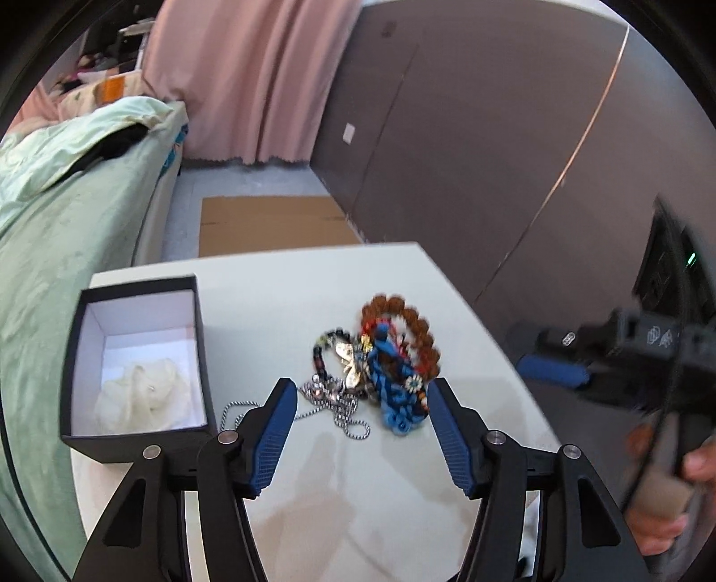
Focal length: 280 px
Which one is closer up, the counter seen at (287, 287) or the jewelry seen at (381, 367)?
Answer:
The jewelry
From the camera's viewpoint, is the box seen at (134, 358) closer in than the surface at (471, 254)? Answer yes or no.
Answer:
Yes
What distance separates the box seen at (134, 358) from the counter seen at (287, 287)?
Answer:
About 16.5 centimeters
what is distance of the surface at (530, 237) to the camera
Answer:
About 54.7 centimeters
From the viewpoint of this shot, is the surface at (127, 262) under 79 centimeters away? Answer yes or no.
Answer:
Yes
